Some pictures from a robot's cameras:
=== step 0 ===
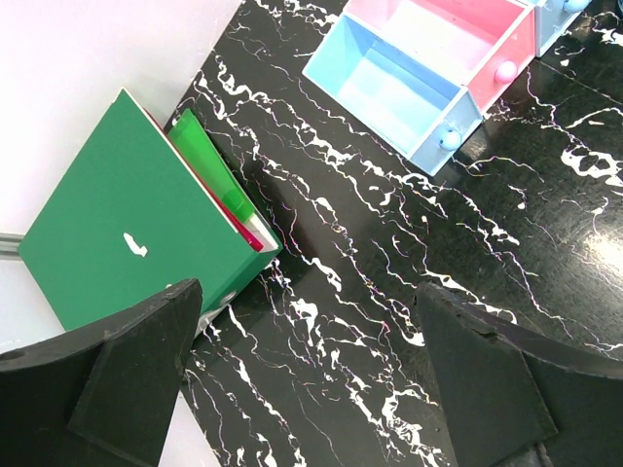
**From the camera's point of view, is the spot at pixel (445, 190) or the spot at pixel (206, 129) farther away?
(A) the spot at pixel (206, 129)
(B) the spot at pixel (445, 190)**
A

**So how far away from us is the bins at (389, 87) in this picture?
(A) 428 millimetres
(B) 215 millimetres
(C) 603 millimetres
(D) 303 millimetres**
A

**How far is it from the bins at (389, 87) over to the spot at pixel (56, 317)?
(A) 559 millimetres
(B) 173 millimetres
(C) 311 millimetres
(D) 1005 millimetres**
A

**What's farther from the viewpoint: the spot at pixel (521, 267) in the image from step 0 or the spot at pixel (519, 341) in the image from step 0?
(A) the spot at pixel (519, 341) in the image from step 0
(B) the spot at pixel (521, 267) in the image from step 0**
B

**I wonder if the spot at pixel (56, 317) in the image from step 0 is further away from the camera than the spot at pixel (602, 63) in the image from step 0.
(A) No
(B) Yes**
B

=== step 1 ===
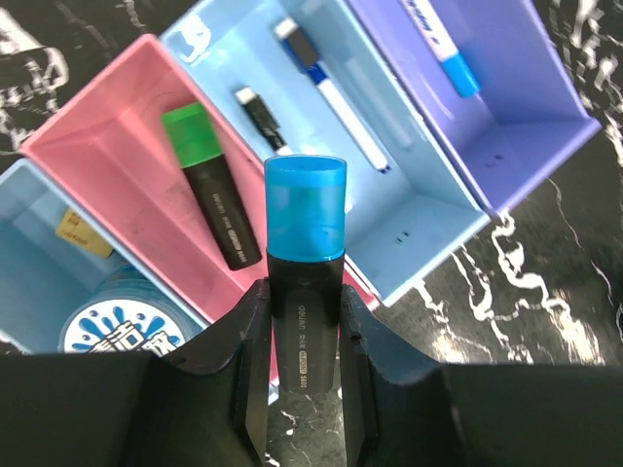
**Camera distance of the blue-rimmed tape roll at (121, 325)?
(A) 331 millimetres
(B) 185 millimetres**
B

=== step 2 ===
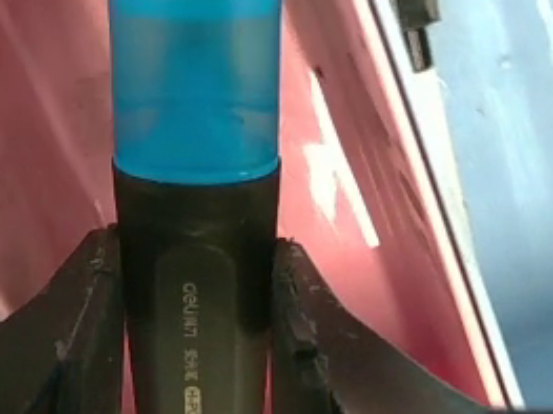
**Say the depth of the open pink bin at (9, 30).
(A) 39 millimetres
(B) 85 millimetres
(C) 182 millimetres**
C

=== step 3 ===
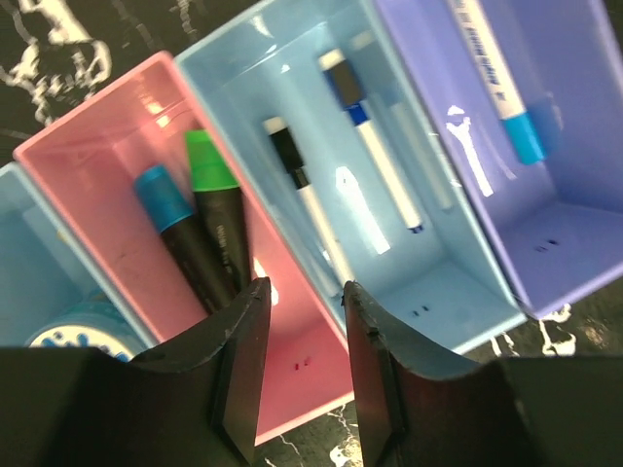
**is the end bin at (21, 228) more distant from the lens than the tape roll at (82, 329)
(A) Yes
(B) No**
A

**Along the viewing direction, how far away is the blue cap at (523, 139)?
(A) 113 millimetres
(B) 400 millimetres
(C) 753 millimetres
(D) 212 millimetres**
D

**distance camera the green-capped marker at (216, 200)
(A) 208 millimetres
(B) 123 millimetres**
A

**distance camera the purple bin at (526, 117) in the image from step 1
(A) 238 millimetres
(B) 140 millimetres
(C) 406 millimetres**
A

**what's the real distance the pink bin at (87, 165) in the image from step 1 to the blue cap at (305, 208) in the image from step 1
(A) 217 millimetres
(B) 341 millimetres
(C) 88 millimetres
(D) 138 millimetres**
D

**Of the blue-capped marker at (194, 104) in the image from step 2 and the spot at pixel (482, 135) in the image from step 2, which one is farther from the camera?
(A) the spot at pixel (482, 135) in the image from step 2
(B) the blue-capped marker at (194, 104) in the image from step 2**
A

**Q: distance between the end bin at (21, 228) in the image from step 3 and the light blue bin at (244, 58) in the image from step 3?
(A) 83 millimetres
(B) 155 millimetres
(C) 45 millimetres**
B

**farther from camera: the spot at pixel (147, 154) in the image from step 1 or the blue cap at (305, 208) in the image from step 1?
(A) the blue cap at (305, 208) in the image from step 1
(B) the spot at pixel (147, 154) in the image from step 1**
B

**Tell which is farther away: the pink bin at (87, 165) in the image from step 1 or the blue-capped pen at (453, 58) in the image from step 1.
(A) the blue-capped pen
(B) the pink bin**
A

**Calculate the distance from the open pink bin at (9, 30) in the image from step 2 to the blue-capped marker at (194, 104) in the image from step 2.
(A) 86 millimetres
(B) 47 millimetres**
A

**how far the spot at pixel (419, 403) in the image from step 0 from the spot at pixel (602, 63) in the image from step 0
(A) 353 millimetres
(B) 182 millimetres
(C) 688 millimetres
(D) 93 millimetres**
A

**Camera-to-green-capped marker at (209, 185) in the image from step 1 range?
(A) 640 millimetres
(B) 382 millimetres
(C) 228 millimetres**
C

